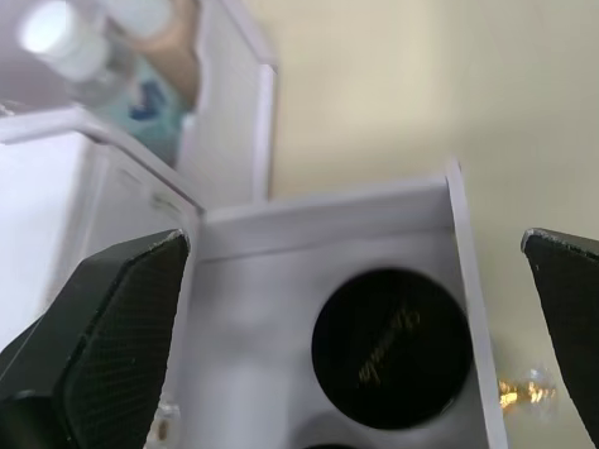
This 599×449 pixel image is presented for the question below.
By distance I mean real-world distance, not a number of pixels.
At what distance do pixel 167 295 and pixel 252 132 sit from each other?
165 mm

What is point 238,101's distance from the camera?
237 mm

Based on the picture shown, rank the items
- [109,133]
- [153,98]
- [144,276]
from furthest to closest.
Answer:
[153,98] → [109,133] → [144,276]

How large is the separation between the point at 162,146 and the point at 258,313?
0.082m

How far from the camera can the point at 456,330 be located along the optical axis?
0.150 meters

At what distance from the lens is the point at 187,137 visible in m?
0.199

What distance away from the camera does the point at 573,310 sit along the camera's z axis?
8.3 centimetres

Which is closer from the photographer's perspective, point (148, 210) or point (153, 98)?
point (148, 210)

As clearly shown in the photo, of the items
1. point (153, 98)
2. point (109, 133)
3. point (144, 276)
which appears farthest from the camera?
point (153, 98)

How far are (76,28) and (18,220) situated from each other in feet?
0.258

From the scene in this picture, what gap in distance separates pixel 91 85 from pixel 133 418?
14.5 centimetres

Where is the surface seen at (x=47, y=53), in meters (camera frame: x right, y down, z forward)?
(-0.089, -0.060, 0.172)

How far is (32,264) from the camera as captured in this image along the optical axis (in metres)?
0.128

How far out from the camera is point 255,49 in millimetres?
258

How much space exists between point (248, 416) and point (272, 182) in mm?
114

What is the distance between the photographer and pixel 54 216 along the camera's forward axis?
5.16 inches

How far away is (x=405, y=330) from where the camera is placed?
156mm

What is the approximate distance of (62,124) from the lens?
14.0 cm

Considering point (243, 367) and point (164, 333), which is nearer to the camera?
point (164, 333)

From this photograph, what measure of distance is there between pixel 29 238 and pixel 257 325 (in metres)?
0.101

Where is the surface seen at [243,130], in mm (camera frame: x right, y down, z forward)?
(-27, -45, 237)

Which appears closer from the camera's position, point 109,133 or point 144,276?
point 144,276

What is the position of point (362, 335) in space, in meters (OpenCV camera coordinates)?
(0.020, 0.036, 0.160)
